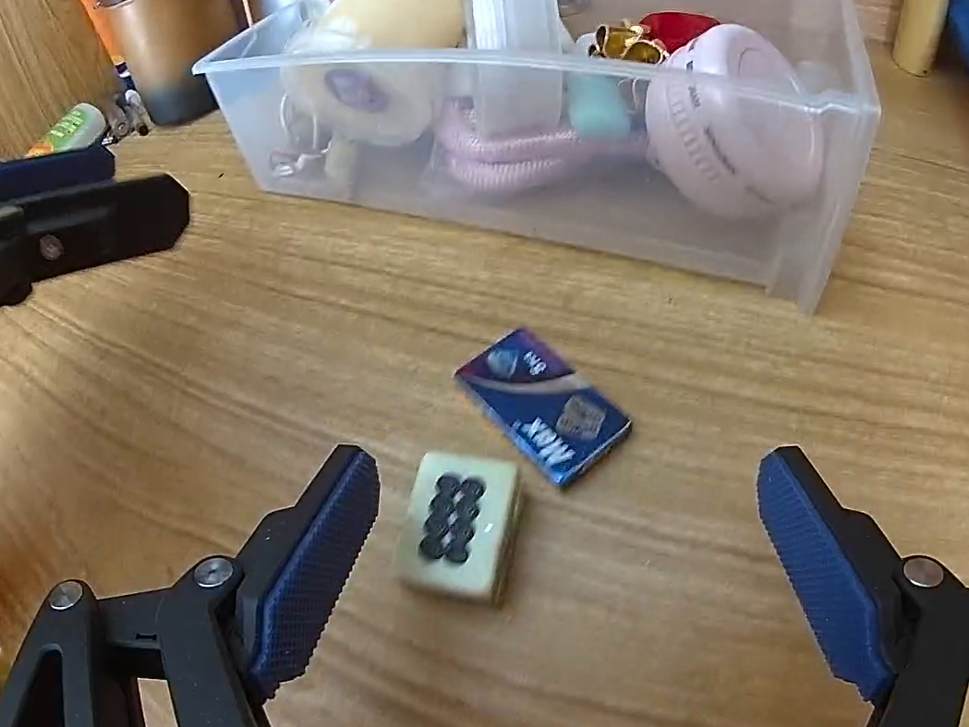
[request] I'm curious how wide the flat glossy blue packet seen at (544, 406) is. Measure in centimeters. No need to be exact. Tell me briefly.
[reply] Best guess: 3 cm.
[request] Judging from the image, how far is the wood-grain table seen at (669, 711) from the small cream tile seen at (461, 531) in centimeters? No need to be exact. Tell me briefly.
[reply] Just about 6 cm.
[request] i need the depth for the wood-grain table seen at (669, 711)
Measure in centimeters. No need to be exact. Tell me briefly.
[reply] The depth is 10 cm.
